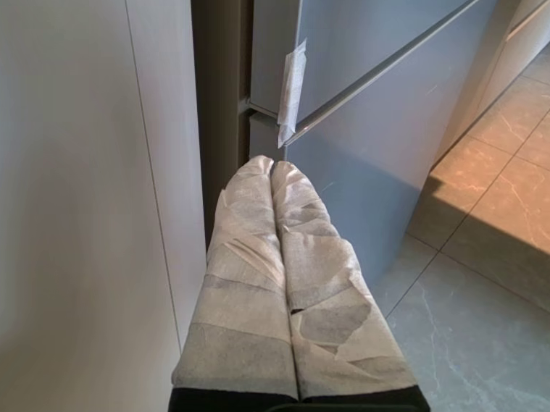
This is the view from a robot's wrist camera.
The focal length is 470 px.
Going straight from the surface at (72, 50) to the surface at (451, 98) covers 0.8 m.
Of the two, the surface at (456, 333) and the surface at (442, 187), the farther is the surface at (442, 187).
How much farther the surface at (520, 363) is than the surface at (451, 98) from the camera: 0.3 m.
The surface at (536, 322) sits 1.3 m from the camera.
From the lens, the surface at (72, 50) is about 0.3 m away.
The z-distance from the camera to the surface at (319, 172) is 0.6 m.
